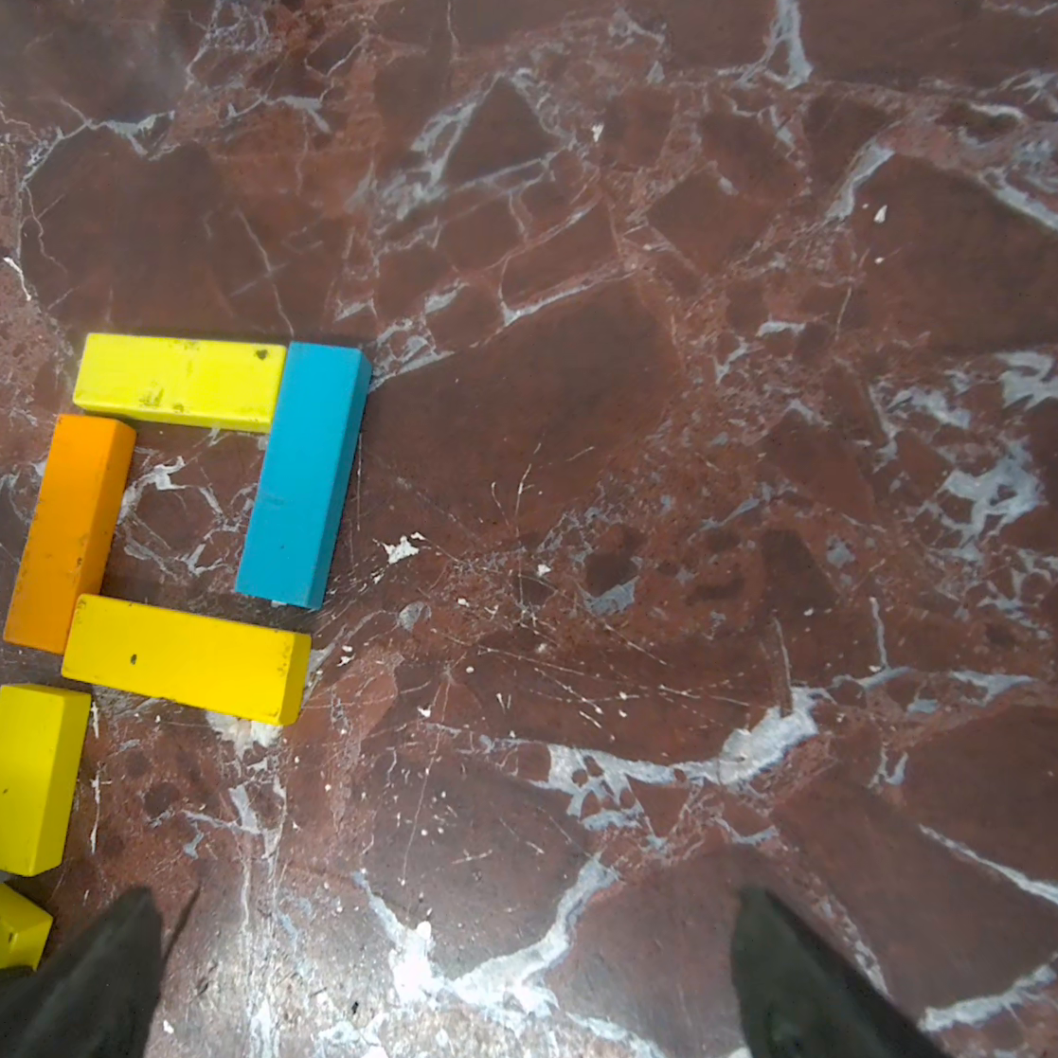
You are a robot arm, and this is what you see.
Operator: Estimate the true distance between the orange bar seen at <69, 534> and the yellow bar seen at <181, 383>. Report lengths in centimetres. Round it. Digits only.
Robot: 7
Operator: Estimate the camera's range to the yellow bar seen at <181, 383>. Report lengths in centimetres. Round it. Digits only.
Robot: 25
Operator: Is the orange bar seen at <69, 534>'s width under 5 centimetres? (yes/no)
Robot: yes
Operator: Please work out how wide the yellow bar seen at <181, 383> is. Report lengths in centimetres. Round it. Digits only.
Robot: 3
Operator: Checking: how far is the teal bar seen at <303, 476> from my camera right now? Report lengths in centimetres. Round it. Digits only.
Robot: 23
